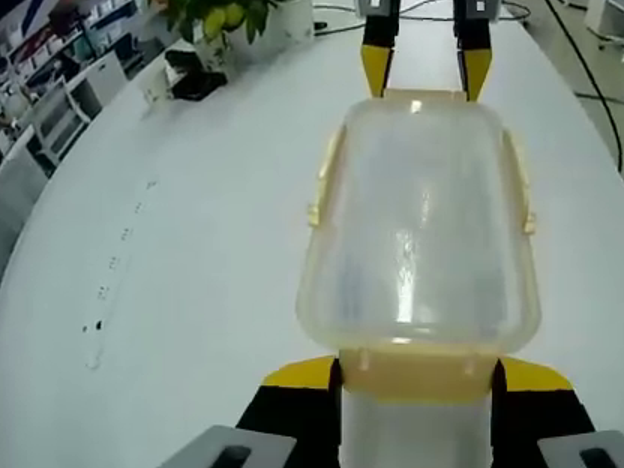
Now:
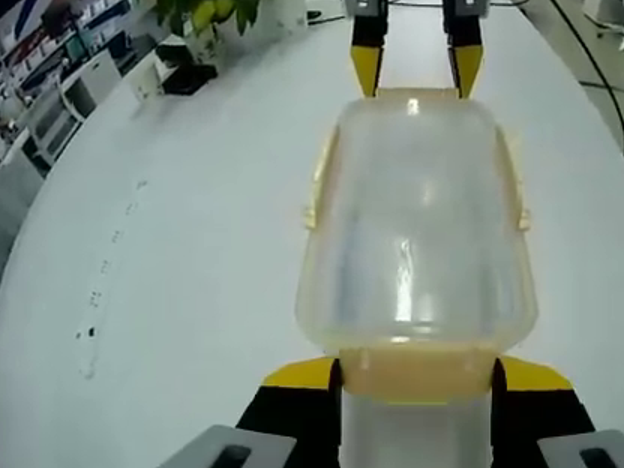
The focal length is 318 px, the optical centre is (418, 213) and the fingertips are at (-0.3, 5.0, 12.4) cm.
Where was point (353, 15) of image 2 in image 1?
[365, 15]
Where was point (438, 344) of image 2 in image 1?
[439, 346]
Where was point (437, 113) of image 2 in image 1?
[444, 114]
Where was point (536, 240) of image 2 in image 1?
[541, 244]
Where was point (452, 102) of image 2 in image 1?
[460, 105]
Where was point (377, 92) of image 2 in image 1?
[385, 92]
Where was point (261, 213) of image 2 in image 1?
[267, 216]
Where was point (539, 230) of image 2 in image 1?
[544, 234]
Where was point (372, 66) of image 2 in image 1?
[382, 67]
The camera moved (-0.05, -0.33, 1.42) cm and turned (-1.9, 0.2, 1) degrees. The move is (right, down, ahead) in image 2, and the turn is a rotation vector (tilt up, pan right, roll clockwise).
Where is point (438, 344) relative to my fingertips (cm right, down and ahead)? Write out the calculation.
Match in image 1: (439, 346)
Lens distortion: too large to triangulate
Estimated depth ≈ 15.3 cm
Right of the camera ≈ 1.1 cm
Down from the camera ≈ 6.7 cm
From the fingertips = (right, down, depth) - fingertips = (1.1, 6.7, 15.3) - (-0.3, 5.0, 12.4) = (1.4, 1.7, 2.9) cm
Between the fingers? no
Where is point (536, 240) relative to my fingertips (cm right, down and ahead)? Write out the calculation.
Match in image 1: (541, 244)
Lens distortion: small
Corrected for the turn = (541, 244) rotated by (1.9, -0.2, -1) degrees = (540, 231)
Disparity in y = 231 - 240 = -9 px, too small to triangulate
Estimated depth ≈ 24.5 cm
Right of the camera ≈ 9.6 cm
Down from the camera ≈ 2.2 cm
From the fingertips = (right, down, depth) - fingertips = (9.6, 2.2, 24.5) - (-0.3, 5.0, 12.4) = (9.9, -2.8, 12.1) cm
Between the fingers? no
